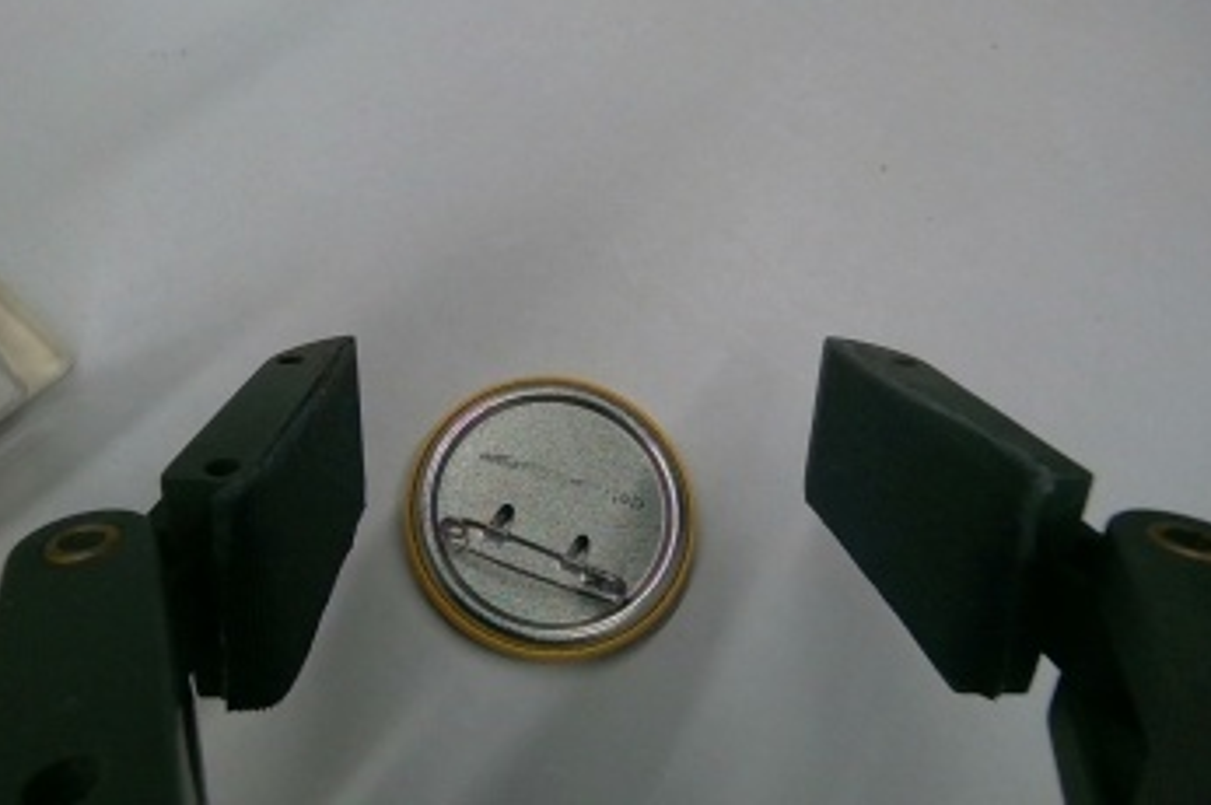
will need to grip the round pin badge seen at 551,519, how wide is it
(in meters)
0.04 m

Could you estimate how far the round pin badge seen at 551,519 is from the camera? (in meters)
0.12 m

